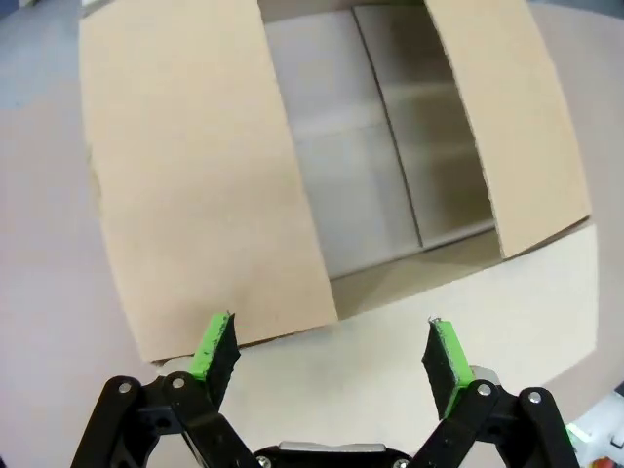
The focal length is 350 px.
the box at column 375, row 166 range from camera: 30.8 centimeters
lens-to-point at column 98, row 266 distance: 29.1 centimeters
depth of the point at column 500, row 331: 22.6 centimeters
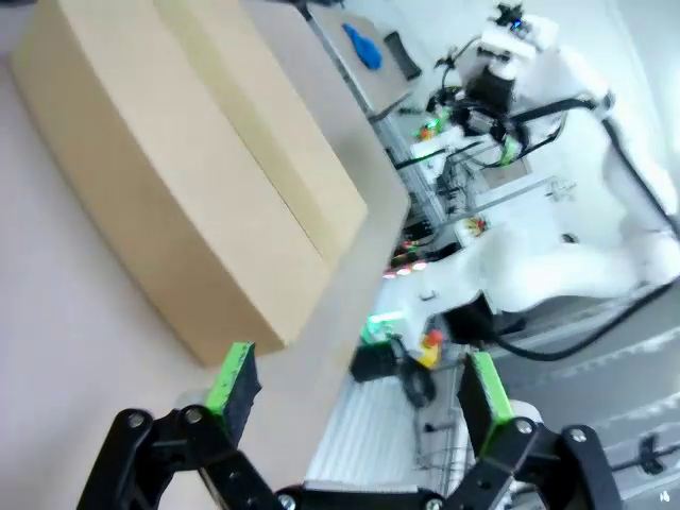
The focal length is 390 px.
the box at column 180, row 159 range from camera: 24.3 centimeters
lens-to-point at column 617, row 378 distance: 234.7 centimeters
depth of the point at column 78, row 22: 18.3 centimeters
